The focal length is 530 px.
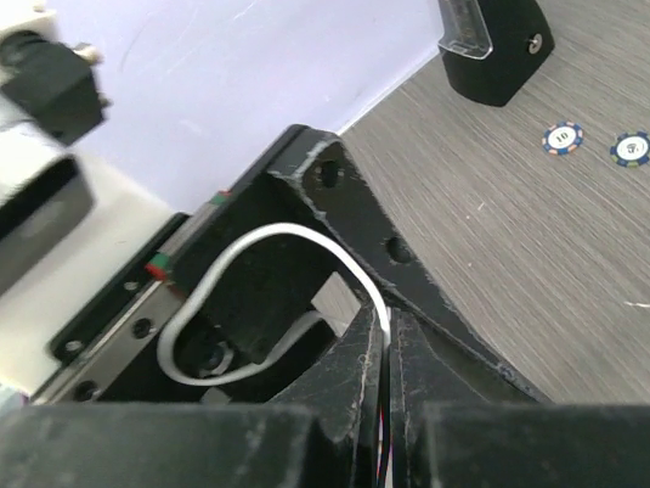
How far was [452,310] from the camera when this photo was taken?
16.2cm

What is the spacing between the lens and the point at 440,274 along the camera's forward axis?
51.7 cm

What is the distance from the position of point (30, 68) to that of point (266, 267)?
0.250 feet

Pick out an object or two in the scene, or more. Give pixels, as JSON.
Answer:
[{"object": "white cable", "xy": [282, 228]}]

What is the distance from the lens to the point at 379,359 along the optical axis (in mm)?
105

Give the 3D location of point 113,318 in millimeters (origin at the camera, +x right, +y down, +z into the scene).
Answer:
(-54, 19, 144)

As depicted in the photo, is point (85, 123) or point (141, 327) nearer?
point (85, 123)

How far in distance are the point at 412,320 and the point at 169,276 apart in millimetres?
63

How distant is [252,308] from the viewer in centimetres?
16.0

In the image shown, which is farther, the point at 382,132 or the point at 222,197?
the point at 382,132

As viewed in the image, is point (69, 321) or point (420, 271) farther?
point (420, 271)

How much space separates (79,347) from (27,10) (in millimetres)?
77

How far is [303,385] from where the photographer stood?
9.1 centimetres

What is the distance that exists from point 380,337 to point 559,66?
21.83 inches

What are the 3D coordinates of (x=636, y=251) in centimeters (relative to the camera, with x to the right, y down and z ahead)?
(26.5, 0.6, 41.6)

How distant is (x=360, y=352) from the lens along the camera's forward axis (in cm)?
10.7

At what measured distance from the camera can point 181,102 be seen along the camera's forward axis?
699mm

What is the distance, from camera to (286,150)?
153 mm
